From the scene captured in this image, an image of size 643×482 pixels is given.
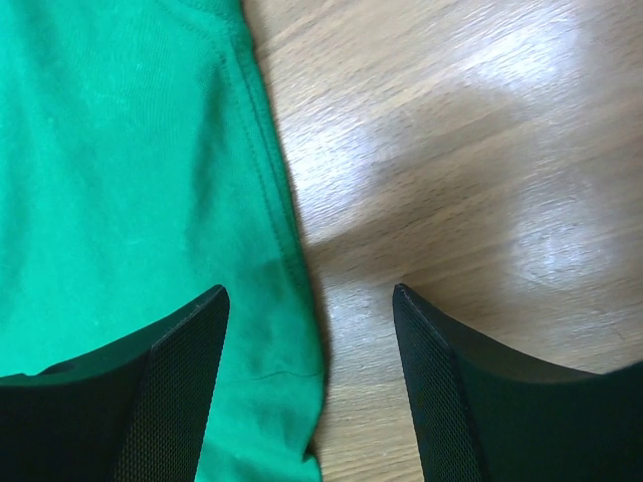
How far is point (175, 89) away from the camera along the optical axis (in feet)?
0.515

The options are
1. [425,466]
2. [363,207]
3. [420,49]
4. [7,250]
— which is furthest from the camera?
[7,250]

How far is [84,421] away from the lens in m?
0.062

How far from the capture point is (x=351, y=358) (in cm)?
16.7

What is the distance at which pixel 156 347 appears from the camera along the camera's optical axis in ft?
0.290

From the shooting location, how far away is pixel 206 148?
159mm

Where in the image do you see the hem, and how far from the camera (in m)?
[289, 259], 0.162 m

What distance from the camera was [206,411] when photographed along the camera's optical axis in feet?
0.399

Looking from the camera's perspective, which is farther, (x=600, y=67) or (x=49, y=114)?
(x=49, y=114)

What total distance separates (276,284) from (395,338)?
5.4 centimetres

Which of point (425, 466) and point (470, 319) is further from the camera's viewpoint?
point (470, 319)

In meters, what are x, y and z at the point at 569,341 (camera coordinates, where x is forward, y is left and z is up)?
(0.135, -0.085, -0.034)

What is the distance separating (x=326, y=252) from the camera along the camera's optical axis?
0.519 feet

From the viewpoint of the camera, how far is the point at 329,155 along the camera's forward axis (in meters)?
0.147

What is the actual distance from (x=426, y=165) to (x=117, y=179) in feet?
0.455

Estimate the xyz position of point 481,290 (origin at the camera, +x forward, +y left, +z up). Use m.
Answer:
(0.141, -0.057, -0.017)

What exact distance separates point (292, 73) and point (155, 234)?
0.096m

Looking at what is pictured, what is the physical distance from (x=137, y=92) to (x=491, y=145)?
0.142 meters
